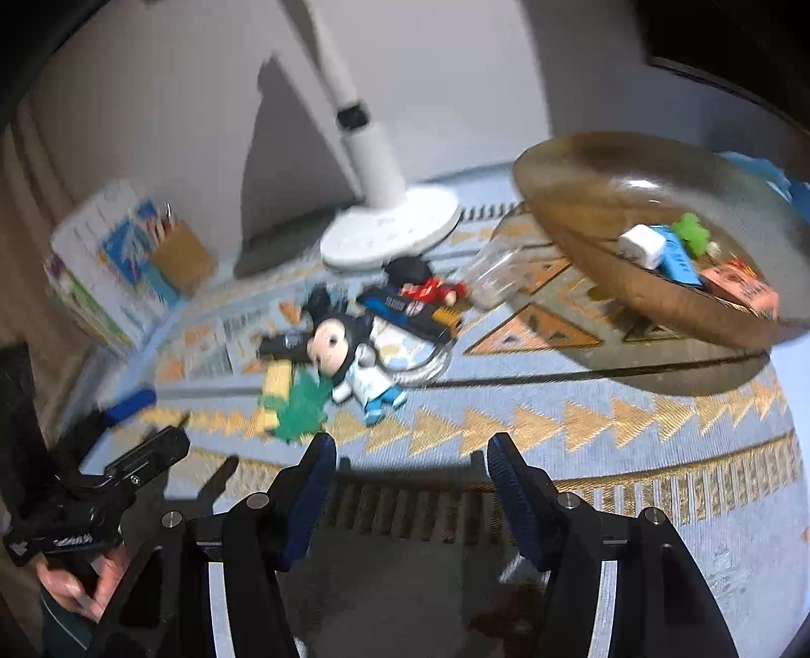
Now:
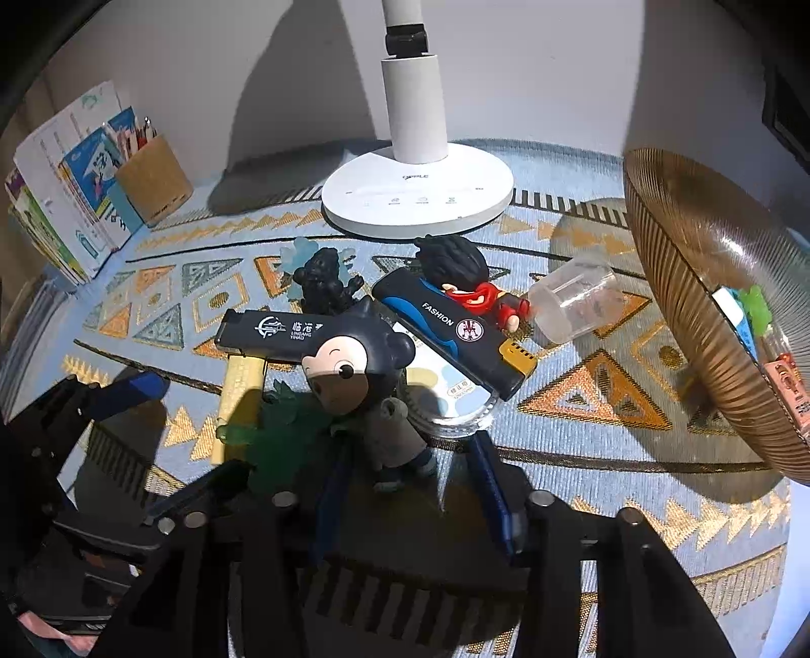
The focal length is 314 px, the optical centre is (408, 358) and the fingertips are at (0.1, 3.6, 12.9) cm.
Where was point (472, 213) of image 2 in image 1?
[427, 235]
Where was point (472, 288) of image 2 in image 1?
[422, 285]
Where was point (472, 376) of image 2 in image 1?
[419, 336]
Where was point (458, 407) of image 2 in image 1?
[414, 361]
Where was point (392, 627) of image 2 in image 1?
[382, 525]
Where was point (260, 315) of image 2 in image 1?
[285, 334]
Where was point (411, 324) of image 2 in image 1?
[381, 317]
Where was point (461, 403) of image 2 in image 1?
[416, 358]
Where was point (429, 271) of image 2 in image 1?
[393, 281]
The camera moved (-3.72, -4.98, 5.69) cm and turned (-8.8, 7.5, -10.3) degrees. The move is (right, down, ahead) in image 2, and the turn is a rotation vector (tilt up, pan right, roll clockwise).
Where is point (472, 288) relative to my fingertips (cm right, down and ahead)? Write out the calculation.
Same point in image 1: (422, 285)
Lens distortion: small
Corrected for the turn = (422, 285) rotated by (8.8, -7.5, 10.3) degrees = (399, 232)
Shift in x = 399 − 472 = -73 px
Pixels from centre = 399 − 408 = -9 px
Depth = (focal length × move right − pixels from centre × move ahead) ÷ shift = (314 × (-3.72) − (-9) × 5.69) ÷ (-73) = (-1168.08 − (-51.21)) ÷ (-73) = -1116.87 ÷ (-73) = 15.3 cm
Right of the camera ≈ 3.2 cm
Down from the camera ≈ -3.6 cm
Offset = (right, down, depth) − fingertips = (3.2, -3.6, 15.3) − (0.1, 3.6, 12.9) = (3.1, -7.2, 2.4) cm
Between the fingers? no
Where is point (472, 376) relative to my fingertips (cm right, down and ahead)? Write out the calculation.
Same point in image 1: (419, 336)
Lens distortion: small
Corrected for the turn = (419, 336) rotated by (8.8, -7.5, 10.3) degrees = (386, 285)
Shift in y = 285 − 376 = -91 px
Pixels from centre = 285 − 358 = -73 px
Depth = (focal length × move down − pixels from centre × move ahead) ÷ shift = (314 × (-4.98) − (-73) × 5.69) ÷ (-91) = (-1563.72 − (-415.37)) ÷ (-91) = -1148.35 ÷ (-91) = 12.6 cm
Right of the camera = (x − centre x) × depth ÷ focal length = (472 − 408) × 12.6 ÷ 314 = 2.6 cm
Down from the camera = (y − centre y) × depth ÷ focal length = (376 − 358) × 12.6 ÷ 314 = 0.7 cm
Offset = (right, down, depth) − fingertips = (2.6, 0.7, 12.6) − (0.1, 3.6, 12.9) = (2.5, -2.9, -0.3) cm
Between the fingers? no
